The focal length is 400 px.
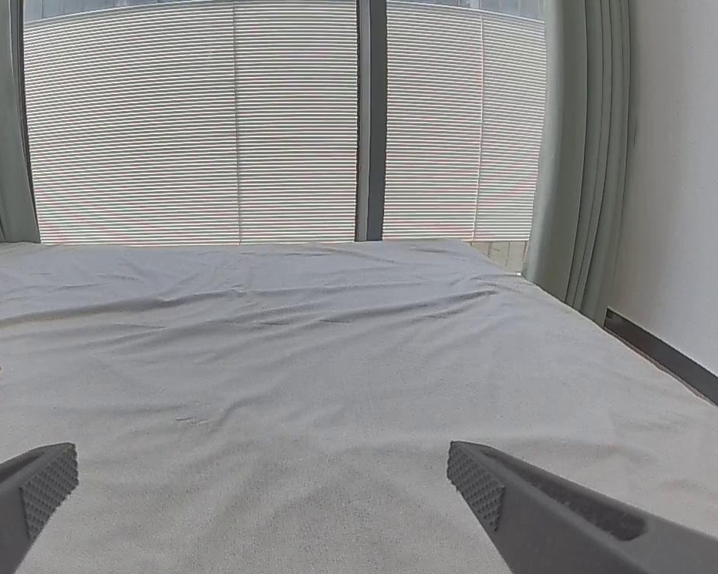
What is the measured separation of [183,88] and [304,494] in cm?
145.8

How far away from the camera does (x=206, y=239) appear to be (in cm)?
153.6

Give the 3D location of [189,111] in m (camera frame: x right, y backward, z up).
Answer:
(-0.634, -1.346, 0.678)

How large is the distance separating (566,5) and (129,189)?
1.907 meters

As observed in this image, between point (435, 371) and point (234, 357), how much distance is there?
13.99 inches

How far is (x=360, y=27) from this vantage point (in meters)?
1.356

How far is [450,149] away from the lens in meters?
1.559

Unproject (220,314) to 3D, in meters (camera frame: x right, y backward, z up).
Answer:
(-0.302, -0.842, -0.065)

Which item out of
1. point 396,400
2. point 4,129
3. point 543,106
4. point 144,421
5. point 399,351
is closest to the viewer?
point 144,421

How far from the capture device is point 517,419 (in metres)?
0.587

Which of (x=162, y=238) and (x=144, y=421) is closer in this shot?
(x=144, y=421)

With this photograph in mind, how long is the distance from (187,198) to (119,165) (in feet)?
1.012

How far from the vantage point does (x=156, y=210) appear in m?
1.439

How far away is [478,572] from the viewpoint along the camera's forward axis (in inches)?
13.68

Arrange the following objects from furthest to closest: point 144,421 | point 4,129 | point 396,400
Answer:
point 4,129
point 396,400
point 144,421

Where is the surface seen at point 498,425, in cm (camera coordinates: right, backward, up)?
(20.5, -57.1, -19.9)

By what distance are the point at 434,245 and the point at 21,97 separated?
5.693 feet

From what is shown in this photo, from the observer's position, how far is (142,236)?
4.775 feet

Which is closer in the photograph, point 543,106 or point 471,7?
point 471,7

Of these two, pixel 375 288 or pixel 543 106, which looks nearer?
pixel 375 288

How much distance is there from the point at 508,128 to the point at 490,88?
0.581 feet

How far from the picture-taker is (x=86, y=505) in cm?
35.6

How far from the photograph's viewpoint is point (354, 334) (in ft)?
2.696
